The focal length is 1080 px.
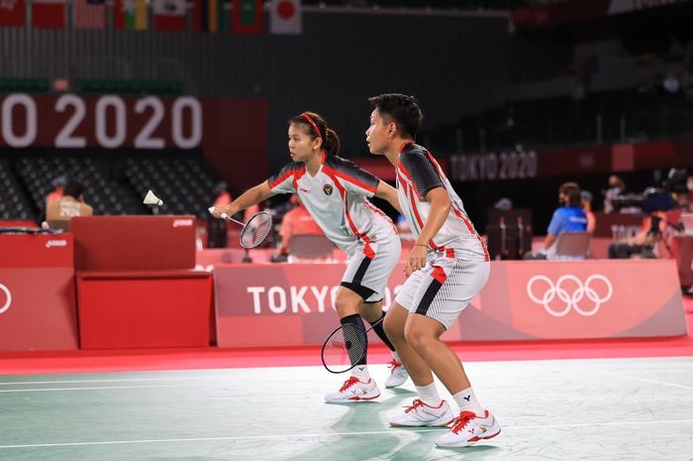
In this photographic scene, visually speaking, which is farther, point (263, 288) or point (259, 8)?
point (259, 8)

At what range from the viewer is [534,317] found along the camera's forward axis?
11156 mm

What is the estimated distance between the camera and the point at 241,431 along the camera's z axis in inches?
240

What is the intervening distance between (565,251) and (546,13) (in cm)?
2036

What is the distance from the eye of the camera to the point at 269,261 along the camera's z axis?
17406 millimetres

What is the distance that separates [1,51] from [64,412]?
25198 mm

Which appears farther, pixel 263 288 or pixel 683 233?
pixel 683 233

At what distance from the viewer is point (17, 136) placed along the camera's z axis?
87.2 feet

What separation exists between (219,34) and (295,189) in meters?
24.9

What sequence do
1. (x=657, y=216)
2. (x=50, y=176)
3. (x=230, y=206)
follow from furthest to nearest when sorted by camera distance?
(x=50, y=176), (x=657, y=216), (x=230, y=206)

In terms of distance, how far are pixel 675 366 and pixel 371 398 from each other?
3.22 metres

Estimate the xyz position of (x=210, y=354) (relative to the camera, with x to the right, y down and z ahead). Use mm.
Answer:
(-1283, 1167, 10180)

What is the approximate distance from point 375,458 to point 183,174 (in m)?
23.8

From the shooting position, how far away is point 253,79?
3209 centimetres

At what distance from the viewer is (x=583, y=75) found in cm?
3120

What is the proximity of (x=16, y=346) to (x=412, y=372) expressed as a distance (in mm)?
5301

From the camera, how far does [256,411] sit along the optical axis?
681cm

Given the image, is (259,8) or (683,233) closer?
(683,233)

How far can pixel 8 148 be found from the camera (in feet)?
93.2

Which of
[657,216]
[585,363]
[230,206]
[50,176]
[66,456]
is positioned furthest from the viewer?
[50,176]

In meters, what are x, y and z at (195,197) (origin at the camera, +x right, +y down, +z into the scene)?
(-3.90, -0.84, 27.89)

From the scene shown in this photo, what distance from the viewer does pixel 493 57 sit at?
114 feet

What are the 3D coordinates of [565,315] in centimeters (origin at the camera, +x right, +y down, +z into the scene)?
(228, 88, 1121)
